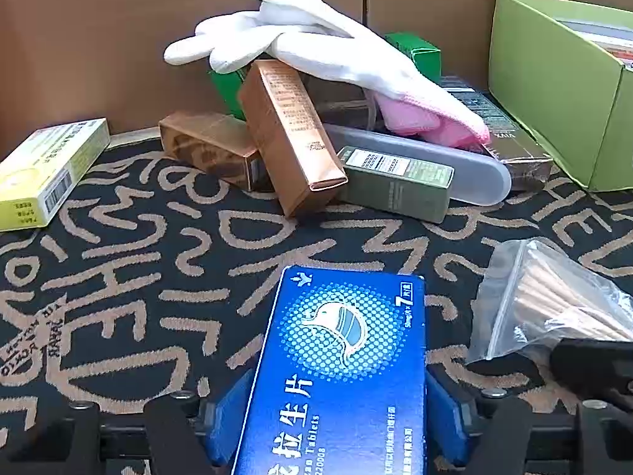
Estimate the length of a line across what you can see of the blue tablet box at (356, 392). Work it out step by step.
Physical size ≈ 5.2 cm
Edge pixels: (251, 391), (424, 394)
Size in the image = √((424 - 251)² + (394 - 391)²) = 173 px
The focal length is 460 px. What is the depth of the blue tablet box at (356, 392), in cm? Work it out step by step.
Distance = focal length · physical size / size in the image = 460 · 5.2 / 173 = 13.8 cm
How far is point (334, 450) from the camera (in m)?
0.121
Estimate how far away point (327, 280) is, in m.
0.168
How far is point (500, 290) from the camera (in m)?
0.181
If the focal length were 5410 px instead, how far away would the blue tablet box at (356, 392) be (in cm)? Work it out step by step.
Distance = focal length · physical size / size in the image = 5410 · 5.2 / 173 = 162.6 cm
